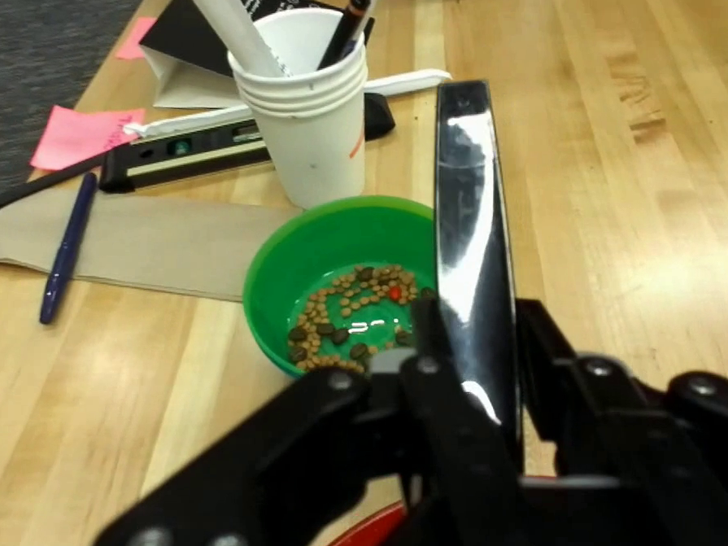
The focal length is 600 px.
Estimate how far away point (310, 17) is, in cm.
36.5
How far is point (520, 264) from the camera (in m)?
0.368
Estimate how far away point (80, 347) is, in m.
0.363
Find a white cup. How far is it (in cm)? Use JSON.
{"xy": [305, 105], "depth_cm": 33.2}
